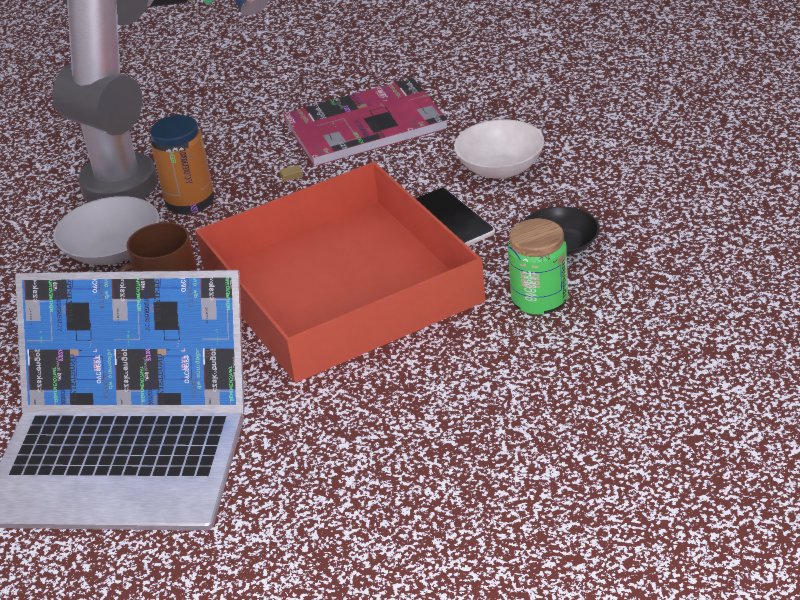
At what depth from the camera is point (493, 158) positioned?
7.928 ft

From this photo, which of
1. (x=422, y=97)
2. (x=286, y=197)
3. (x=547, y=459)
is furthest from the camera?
(x=422, y=97)

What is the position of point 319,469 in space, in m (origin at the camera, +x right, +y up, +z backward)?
(-0.101, -0.213, -1.892)

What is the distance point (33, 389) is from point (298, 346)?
361 millimetres

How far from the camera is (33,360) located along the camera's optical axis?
201.0cm

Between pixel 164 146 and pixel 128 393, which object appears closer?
pixel 128 393

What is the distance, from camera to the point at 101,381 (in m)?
1.999

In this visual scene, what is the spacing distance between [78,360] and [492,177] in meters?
0.725

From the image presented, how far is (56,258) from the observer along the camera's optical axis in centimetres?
232.3

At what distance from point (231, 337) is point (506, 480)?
0.410 meters

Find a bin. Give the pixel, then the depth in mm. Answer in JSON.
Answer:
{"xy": [342, 269], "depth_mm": 2220}

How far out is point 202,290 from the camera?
1.966 meters

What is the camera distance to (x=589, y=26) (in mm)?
2744

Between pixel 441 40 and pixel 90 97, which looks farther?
pixel 441 40

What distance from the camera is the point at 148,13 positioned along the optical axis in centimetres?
296.9

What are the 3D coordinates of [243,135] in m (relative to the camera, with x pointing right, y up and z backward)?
(-0.266, 0.280, -2.560)

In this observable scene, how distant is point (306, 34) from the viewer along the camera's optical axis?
111.46 inches

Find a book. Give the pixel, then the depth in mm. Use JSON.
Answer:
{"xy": [364, 121], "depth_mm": 2522}

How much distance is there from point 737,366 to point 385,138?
2.549 ft
